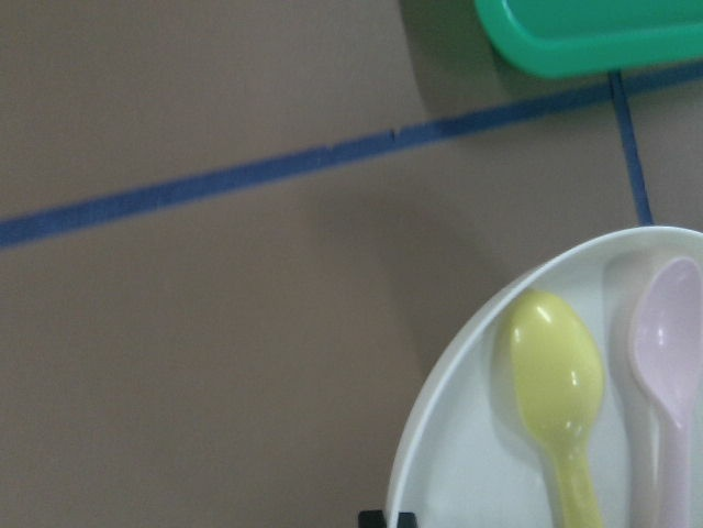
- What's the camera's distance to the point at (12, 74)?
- about 0.195 meters
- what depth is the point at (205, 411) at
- about 0.217 meters
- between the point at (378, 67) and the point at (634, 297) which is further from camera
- the point at (378, 67)
